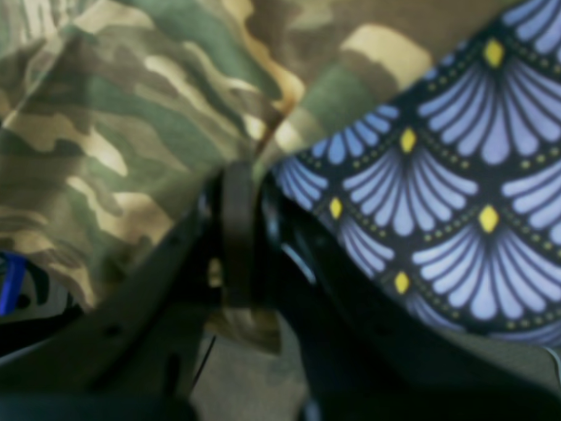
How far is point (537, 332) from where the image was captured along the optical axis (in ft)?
0.29

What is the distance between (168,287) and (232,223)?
2.8 centimetres

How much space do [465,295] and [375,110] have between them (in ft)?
0.18

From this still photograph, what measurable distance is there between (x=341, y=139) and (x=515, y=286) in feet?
0.19

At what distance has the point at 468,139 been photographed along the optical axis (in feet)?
0.30

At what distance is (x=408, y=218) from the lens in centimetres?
9.8

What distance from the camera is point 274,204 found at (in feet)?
0.31

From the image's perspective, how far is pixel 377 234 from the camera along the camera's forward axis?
102 mm

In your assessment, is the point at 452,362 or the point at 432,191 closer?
the point at 452,362

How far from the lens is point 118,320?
0.192 ft

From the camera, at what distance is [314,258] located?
77 mm

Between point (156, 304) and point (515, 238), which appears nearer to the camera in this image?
point (156, 304)

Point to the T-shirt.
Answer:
[116, 145]

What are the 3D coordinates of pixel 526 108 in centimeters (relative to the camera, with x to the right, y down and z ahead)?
(5.8, -2.4, 8.5)

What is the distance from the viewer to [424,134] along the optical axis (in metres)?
0.09

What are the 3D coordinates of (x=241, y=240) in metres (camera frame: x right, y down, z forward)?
(-0.011, 0.008, 0.091)
